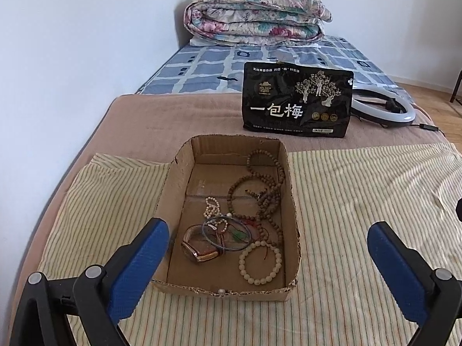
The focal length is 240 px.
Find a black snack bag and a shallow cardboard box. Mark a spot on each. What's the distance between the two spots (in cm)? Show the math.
Black snack bag: pixel (285, 98), depth ≈ 49.8 cm
Shallow cardboard box: pixel (207, 165), depth ≈ 43.1 cm
Difference across the image ≈ 20.2 cm
Depth difference = 49.8 − 43.1 = 6.7 cm
Total distance = √(difference across the image² + depth difference²) = √(20.2² + 6.7²) = 21.3 cm
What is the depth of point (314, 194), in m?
0.396
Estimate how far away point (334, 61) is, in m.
1.018
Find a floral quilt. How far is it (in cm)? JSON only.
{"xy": [270, 15], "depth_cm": 105.0}
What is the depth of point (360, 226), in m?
0.346
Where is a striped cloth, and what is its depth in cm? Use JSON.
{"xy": [326, 344], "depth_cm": 21.2}
